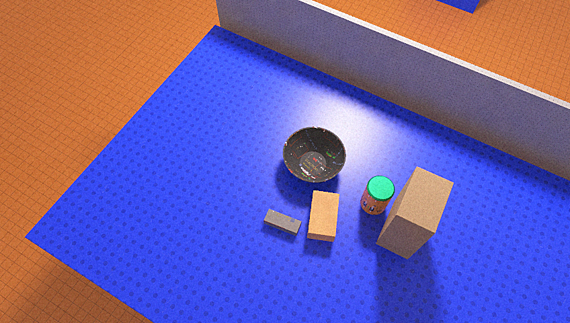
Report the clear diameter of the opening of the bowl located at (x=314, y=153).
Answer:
174 mm
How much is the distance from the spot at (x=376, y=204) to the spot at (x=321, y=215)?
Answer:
148 mm
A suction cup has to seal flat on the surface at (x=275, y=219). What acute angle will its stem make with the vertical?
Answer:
0 degrees
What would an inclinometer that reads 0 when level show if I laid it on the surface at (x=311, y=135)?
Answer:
54 degrees
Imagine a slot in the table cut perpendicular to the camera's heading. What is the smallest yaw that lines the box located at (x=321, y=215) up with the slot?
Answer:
81 degrees
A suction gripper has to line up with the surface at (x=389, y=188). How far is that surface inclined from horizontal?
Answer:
1 degree
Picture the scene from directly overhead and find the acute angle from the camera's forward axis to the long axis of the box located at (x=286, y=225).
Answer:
69 degrees
